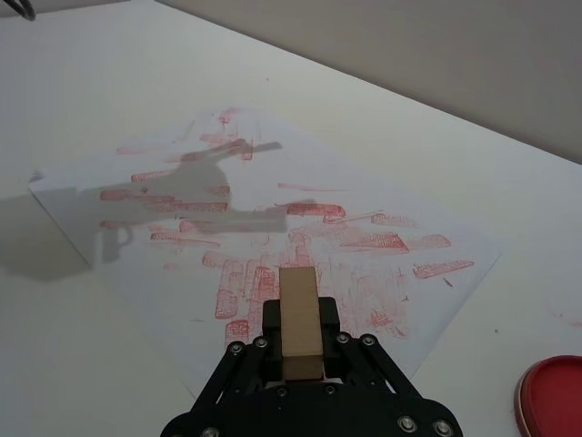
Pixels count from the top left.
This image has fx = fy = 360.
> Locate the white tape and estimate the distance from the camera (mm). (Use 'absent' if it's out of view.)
absent
> Where in the image can you see the paper? (Use 'absent' if it's out of view.)
299,164
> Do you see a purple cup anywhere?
No.
